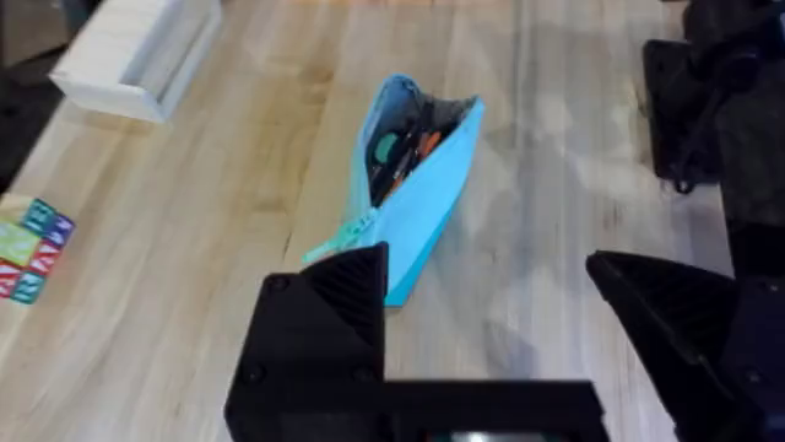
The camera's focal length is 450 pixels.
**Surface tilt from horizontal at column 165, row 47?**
58 deg

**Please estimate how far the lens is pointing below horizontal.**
64 deg

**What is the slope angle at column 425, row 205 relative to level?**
69 deg

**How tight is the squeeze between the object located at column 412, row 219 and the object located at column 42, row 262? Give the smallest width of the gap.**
26.7 cm

